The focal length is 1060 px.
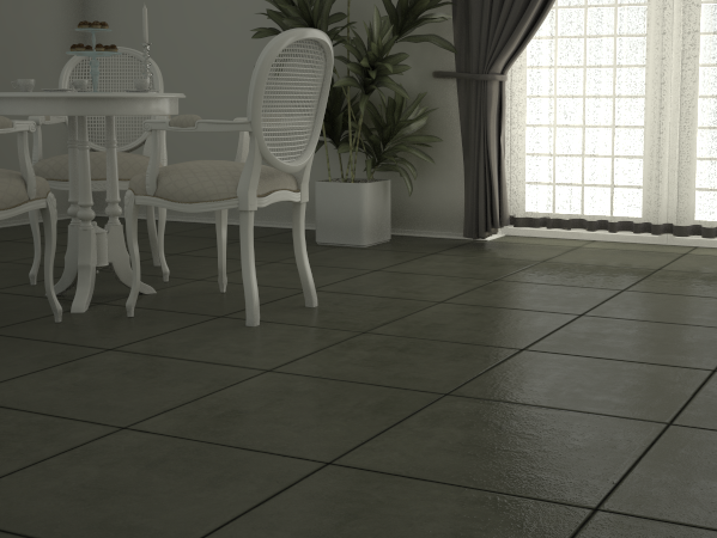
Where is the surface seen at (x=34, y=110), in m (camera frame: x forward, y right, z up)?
(3.93, -1.18, 0.58)

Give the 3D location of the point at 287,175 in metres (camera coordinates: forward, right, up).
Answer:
(4.01, -0.27, 0.36)

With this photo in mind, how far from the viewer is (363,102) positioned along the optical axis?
219 inches

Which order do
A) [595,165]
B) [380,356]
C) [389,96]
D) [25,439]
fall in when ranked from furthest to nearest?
[389,96] → [595,165] → [380,356] → [25,439]

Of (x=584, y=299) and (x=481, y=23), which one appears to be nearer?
(x=584, y=299)

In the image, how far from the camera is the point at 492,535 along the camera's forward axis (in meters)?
1.97

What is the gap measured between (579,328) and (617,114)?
213cm

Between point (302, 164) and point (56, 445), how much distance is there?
1.67 m

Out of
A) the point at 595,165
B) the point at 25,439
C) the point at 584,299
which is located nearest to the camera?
the point at 25,439

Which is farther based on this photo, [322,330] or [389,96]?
[389,96]

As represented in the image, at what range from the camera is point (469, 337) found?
3.59 m

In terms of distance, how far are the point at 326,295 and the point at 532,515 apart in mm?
2411

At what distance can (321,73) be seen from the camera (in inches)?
157

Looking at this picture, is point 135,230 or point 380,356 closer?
point 380,356

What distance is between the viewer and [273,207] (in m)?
6.78

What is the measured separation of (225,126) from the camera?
3.70 meters

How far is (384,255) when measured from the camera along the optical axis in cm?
552

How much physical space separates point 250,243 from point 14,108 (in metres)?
1.02

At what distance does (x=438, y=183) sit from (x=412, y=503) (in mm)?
4178

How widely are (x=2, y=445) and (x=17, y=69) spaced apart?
15.9ft

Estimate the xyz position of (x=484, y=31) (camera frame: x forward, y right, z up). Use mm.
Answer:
(5609, 676, 1279)

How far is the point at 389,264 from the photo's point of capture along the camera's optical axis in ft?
17.0

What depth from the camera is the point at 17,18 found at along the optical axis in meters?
6.86
